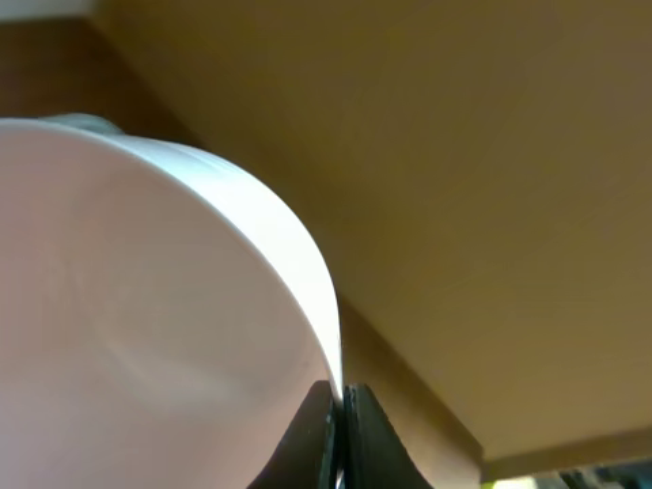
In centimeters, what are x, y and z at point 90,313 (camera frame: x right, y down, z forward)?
(-7.5, 2.2, 14.2)

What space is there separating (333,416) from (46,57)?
0.548 m

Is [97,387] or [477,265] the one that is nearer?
[97,387]

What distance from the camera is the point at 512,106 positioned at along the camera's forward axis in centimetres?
40.4

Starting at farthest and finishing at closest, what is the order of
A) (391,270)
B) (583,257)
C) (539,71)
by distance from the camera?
(391,270)
(583,257)
(539,71)

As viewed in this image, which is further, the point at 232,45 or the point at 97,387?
the point at 232,45

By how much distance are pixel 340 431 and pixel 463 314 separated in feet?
1.622

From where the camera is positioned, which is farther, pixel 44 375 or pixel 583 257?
pixel 583 257

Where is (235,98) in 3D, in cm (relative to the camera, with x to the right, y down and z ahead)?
(-10.7, -17.4, 52.8)

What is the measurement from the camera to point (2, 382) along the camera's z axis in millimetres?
127

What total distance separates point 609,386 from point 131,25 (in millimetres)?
718

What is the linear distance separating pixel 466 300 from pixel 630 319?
0.172m

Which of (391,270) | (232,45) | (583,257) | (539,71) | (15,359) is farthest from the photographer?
(391,270)

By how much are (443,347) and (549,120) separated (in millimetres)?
314

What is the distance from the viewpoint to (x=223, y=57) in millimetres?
509

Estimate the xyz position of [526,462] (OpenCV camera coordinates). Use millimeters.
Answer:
(279, 303, 602)

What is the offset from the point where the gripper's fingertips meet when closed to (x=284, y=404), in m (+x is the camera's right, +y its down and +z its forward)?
(-0.017, 0.021, 0.059)

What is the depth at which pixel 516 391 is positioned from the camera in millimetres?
567

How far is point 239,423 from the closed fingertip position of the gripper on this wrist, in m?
0.071

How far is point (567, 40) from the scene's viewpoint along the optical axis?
0.359 m

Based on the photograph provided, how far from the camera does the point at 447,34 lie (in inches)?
15.65

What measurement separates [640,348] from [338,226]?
1.200ft

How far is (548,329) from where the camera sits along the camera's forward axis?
50.4 cm

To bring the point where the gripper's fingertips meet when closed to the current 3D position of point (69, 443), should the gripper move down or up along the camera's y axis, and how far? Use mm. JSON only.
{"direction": "down", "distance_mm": 26}

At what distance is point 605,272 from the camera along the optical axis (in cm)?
44.5

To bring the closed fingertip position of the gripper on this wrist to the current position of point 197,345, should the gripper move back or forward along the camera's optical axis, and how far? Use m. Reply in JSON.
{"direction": "forward", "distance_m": 0.057}

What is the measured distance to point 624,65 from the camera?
352mm
